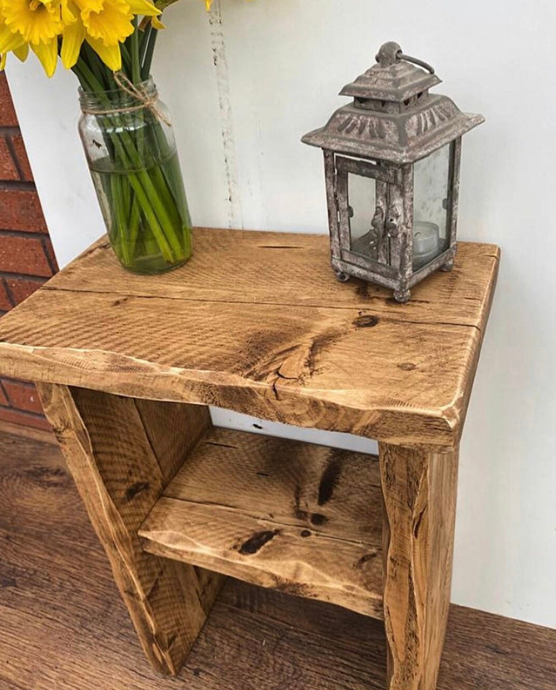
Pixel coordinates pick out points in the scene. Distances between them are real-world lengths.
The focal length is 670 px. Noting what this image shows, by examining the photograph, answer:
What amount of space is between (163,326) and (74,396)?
0.63ft

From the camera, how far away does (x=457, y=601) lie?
1.29m

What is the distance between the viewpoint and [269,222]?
0.99m

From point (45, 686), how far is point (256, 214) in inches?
37.0

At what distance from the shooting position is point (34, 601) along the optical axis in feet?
4.51

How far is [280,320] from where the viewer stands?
0.77 meters

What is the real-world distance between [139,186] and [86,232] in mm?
371

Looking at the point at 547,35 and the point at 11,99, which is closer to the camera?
the point at 547,35

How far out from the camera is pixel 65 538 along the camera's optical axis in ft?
4.93

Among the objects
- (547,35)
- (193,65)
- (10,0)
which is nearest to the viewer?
(10,0)

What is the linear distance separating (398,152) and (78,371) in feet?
1.38

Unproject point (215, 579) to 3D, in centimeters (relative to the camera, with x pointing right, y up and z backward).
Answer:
(-12, -46, -131)

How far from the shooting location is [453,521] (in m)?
1.10

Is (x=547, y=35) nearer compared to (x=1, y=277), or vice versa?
(x=547, y=35)

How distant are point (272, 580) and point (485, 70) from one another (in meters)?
0.71

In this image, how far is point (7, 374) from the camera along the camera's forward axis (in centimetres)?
81

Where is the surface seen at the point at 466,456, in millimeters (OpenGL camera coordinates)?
(305, -181, -1086)

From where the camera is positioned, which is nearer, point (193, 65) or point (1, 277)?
point (193, 65)

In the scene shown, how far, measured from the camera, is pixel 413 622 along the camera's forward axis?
84 centimetres

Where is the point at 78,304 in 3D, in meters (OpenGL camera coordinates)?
(-0.26, 0.05, -0.86)

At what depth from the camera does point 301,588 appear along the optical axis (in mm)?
923

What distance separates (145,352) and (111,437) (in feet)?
0.93

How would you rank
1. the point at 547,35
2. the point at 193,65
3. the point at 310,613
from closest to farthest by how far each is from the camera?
the point at 547,35, the point at 193,65, the point at 310,613
